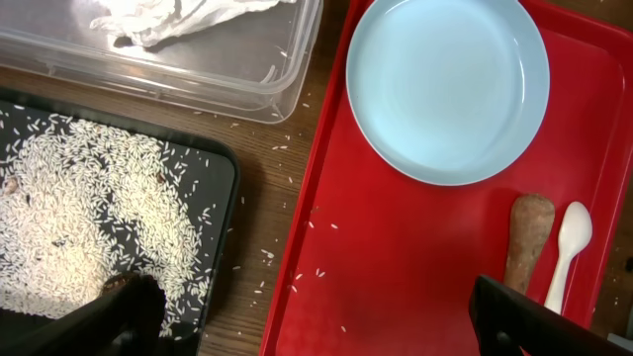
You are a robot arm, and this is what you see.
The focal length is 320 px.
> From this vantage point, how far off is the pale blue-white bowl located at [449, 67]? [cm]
~29.2 cm
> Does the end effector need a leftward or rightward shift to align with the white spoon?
right
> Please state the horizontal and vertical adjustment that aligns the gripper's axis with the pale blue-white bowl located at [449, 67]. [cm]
12.1 cm right, 3.5 cm up
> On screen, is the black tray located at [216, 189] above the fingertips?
yes
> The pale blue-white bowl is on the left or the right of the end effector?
right
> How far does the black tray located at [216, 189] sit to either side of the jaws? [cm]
8.7 cm left
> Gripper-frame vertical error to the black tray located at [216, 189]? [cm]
5.7 cm down
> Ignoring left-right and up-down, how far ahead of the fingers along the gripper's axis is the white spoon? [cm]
~17.9 cm
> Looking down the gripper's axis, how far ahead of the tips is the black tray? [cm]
~17.3 cm
